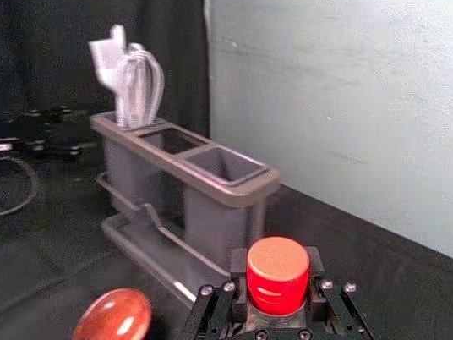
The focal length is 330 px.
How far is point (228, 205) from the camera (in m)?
0.255
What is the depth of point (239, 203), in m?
0.252
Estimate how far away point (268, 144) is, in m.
0.983
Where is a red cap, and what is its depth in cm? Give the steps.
Position in the image: (277, 275)
Endpoints: (275, 314), (280, 237)
Size in pixels = √((280 − 275)² + (314 − 237)²) = 77 px
True size ≈ 3.0 cm
Distance = focal length × true size ÷ size in pixels = 330 × 3.0 ÷ 77 = 12.9 cm
